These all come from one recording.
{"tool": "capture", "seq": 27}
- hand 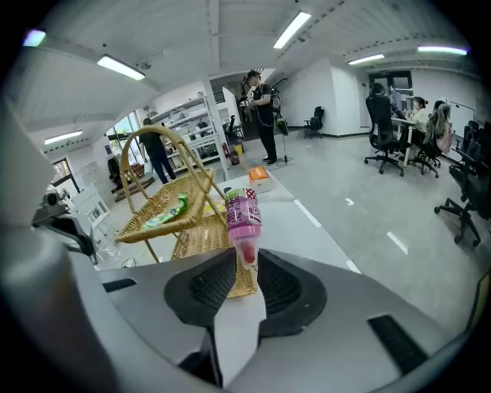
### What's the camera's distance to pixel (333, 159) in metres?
1.71 metres

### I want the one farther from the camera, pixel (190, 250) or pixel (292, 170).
Pixel (292, 170)

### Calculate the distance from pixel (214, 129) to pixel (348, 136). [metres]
4.41 metres

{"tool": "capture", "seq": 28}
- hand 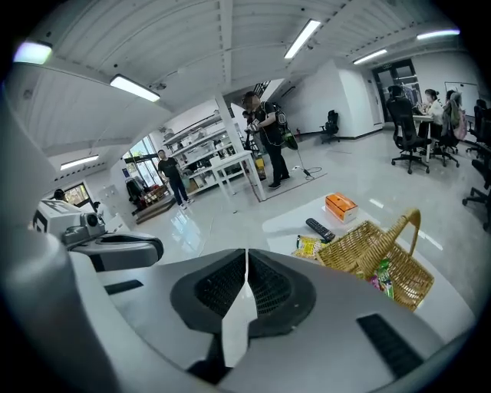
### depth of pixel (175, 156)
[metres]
3.02 metres

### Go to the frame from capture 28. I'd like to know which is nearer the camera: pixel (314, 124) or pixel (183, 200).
Pixel (183, 200)

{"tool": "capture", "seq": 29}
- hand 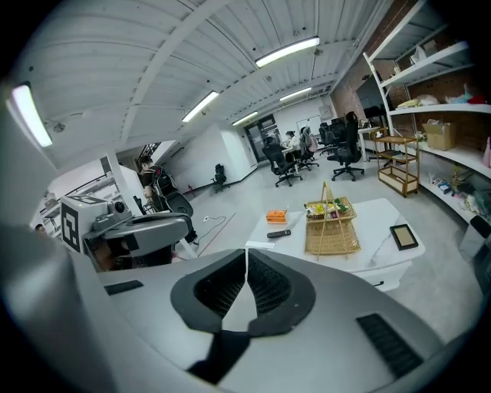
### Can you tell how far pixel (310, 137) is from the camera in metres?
2.69 metres

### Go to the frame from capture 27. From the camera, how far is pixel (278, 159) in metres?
2.26 metres

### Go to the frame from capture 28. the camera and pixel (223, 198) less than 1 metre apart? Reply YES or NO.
NO

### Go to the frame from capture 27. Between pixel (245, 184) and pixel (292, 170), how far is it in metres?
1.27 metres

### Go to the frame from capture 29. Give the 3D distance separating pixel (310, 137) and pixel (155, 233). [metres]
3.46 metres

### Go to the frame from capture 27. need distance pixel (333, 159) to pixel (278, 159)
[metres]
1.05 metres

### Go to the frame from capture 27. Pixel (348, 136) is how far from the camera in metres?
3.03 metres

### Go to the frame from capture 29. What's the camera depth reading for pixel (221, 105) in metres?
3.24 metres

